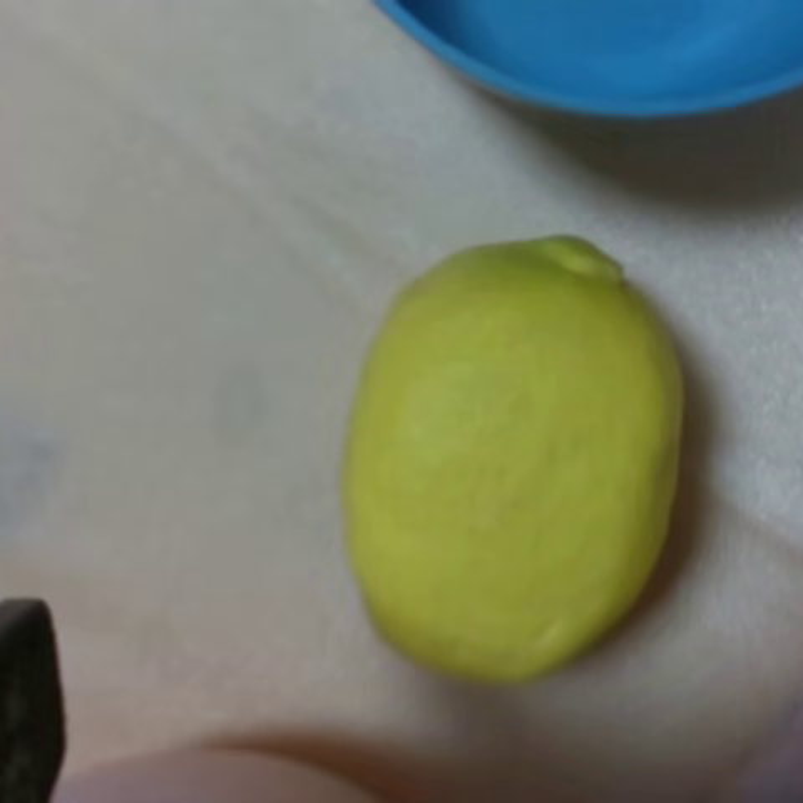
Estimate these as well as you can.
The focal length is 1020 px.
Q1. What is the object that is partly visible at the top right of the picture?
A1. A blue bowl

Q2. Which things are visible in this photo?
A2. A yellow lemon, part of a blue bowl, a dark object and a pale pinkish object are visible on a light surface.

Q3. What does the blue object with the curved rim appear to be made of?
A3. It appears to be plastic

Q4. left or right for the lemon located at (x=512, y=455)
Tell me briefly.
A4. Easy: right.

